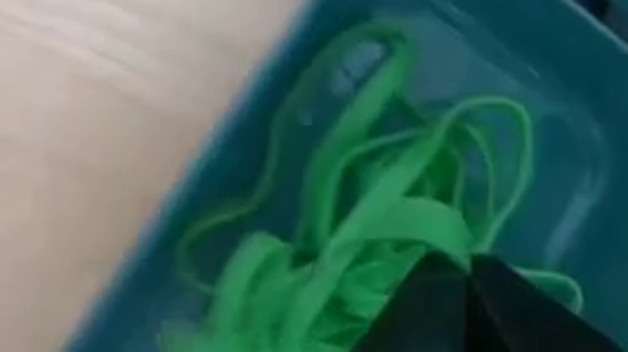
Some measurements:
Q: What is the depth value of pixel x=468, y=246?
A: 172 millimetres or so.
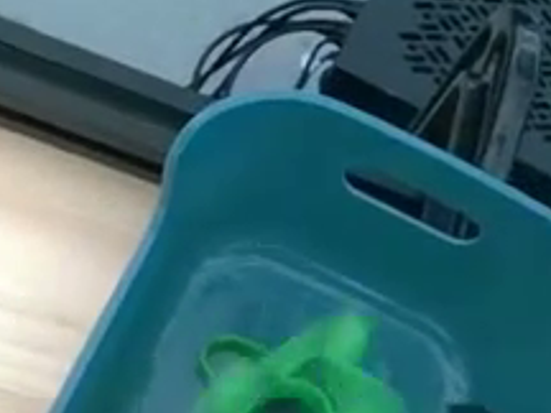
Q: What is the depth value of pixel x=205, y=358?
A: 202 millimetres or so.
